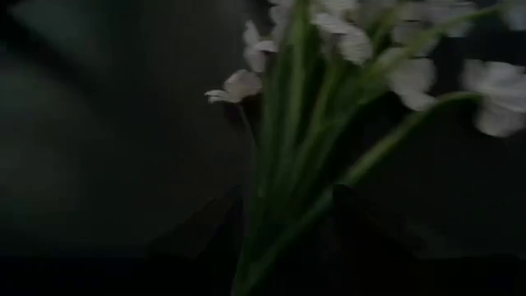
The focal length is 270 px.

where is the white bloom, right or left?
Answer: Right
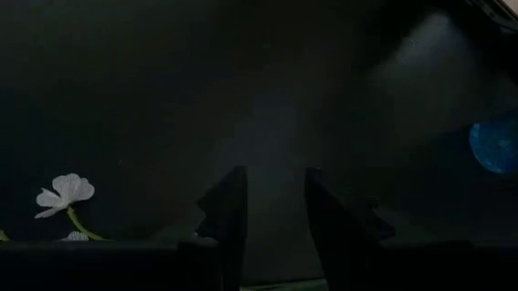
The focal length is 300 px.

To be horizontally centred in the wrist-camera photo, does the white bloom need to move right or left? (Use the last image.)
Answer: Right
